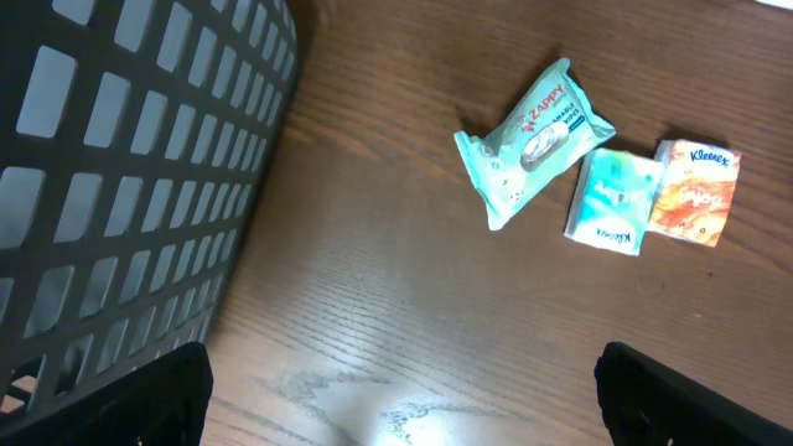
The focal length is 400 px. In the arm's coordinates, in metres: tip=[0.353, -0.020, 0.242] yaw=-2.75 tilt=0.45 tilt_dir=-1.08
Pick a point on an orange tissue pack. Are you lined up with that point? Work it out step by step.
Orange tissue pack: pixel (695, 196)
Going straight down, the gripper lands at: (413, 261)
Offset right in the picture ≈ 0.211 m
Offset up in the picture ≈ 0.055 m
Picture right, in the arm's axes = (cos(yaw), sin(yaw)) = (cos(-2.75), sin(-2.75)) = (-0.924, -0.382)
Picture up, in the arm's axes = (-sin(yaw), cos(yaw)) = (0.382, -0.924)
Move = offset right × picture right + offset up × picture up = 0.211 × (-0.924, -0.382) + 0.055 × (0.382, -0.924) = (-0.174, -0.131) m
Goal = tip + move = (0.353, -0.020) + (-0.174, -0.131) = (0.179, -0.151) m
Length of the move = √((-0.174)² + (-0.131)²) = 0.218 m
Lined up (within 0.02 m)? 0.218 ≥ 0.02, so no
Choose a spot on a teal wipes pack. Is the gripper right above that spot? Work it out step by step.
Teal wipes pack: pixel (552, 130)
Going straight down, the gripper lands at: (413, 261)
Offset right in the picture ≈ 0.103 m
Offset up in the picture ≈ 0.102 m
Picture right, in the arm's axes = (cos(yaw), sin(yaw)) = (cos(-2.75), sin(-2.75)) = (-0.924, -0.382)
Picture up, in the arm's axes = (-sin(yaw), cos(yaw)) = (0.382, -0.924)
Move = offset right × picture right + offset up × picture up = 0.103 × (-0.924, -0.382) + 0.102 × (0.382, -0.924) = (-0.056, -0.134) m
Goal = tip + move = (0.353, -0.020) + (-0.056, -0.134) = (0.297, -0.154) m
Length of the move = √((-0.056)² + (-0.134)²) = 0.145 m
Lined up (within 0.02 m)? 0.145 ≥ 0.02, so no
